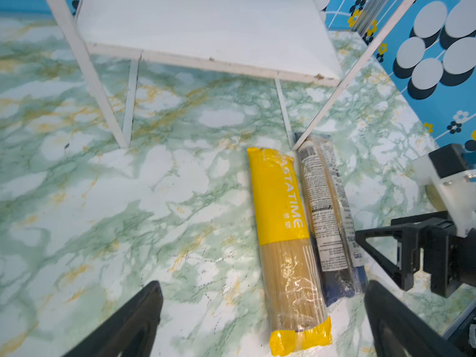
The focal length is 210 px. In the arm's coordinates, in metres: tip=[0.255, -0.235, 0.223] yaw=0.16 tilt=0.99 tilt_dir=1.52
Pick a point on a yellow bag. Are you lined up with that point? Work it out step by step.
Yellow bag: pixel (299, 320)
Going straight down, the gripper lands at: (211, 292)
Gap right in the picture ≈ 0.105 m
Gap up in the picture ≈ -0.028 m
Picture right, in the arm's axes = (cos(yaw), sin(yaw)) = (cos(0.16), sin(0.16)) = (0.987, 0.159)
Picture up, in the arm's axes = (-sin(yaw), cos(yaw)) = (-0.159, 0.987)
Move = gap right × picture right + gap up × picture up = 0.105 × (0.987, 0.159) + (-0.028) × (-0.159, 0.987) = (0.108, -0.011) m
New position = tip + move = (0.255, -0.235) + (0.108, -0.011) = (0.363, -0.246) m
Distance to move = √(0.108² + (-0.011)²) = 0.109 m
Lined up (within 0.02 m)? 0.109 ≥ 0.02, so no
